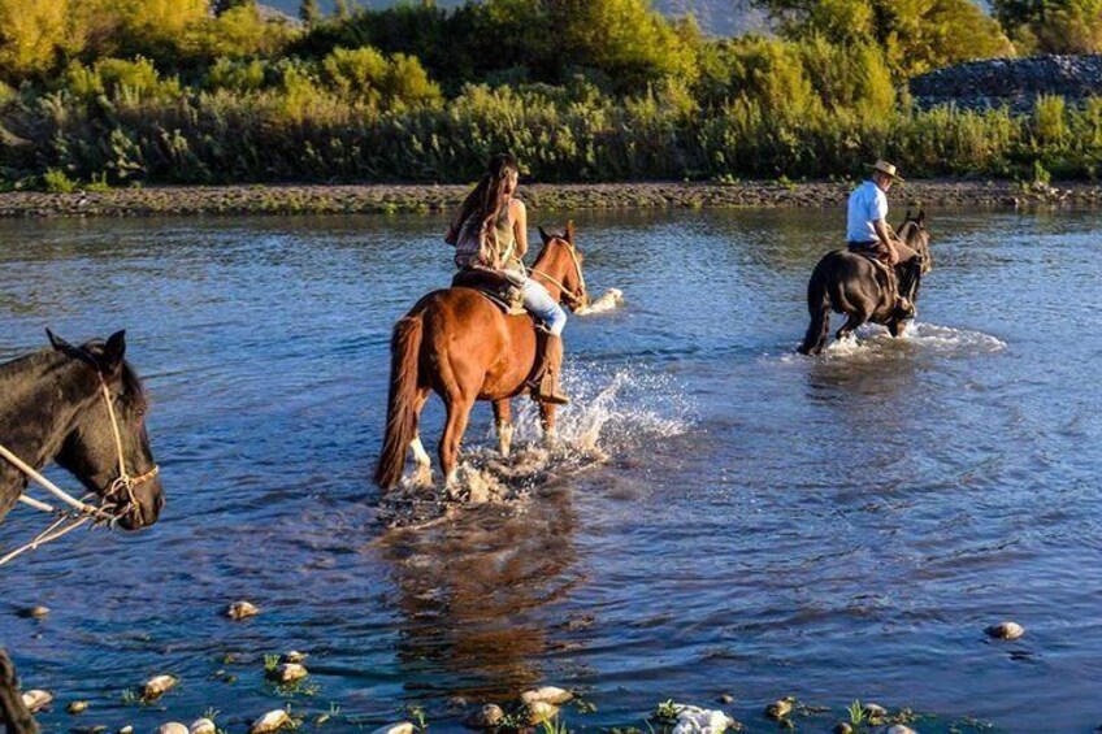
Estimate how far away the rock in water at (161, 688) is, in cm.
675.8
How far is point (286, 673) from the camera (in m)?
6.90
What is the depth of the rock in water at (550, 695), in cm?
656.2
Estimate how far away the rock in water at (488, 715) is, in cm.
634.4
